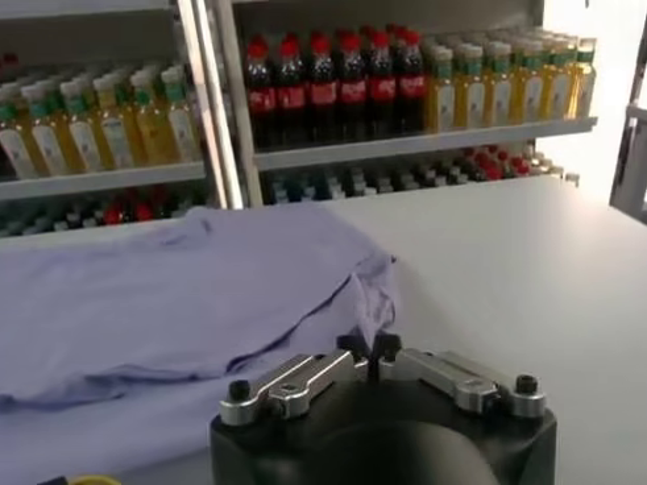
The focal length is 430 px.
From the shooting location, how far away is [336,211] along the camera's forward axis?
52.7 cm

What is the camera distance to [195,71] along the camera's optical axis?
87.0 centimetres

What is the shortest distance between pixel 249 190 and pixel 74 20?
0.684 m

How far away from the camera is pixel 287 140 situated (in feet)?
3.537

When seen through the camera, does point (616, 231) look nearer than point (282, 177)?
Yes

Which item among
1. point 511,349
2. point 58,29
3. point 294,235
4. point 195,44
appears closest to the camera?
point 511,349

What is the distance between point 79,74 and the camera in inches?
45.48

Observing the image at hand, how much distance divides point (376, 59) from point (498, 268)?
0.771m

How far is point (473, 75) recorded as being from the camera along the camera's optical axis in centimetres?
102.8

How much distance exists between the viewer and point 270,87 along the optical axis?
1022 millimetres

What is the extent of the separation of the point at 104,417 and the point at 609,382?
31.5 centimetres

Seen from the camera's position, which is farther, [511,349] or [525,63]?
[525,63]

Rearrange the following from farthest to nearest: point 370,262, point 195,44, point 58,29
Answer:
point 58,29
point 195,44
point 370,262

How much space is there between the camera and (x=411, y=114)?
1.064m

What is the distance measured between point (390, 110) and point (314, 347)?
0.855m

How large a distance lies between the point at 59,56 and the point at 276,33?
59.4 centimetres

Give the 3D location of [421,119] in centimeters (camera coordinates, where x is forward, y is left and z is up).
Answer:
(108.2, -24.9, 31.3)

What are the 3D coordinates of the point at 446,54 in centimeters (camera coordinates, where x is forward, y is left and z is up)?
(101.4, -29.5, 45.1)

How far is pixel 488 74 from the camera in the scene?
1032mm

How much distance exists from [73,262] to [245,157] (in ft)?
2.060

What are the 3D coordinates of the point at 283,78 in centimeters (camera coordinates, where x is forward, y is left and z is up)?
(101.5, 9.0, 38.2)

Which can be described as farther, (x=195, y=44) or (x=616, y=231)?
(x=195, y=44)

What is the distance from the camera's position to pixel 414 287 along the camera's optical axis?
0.370 meters
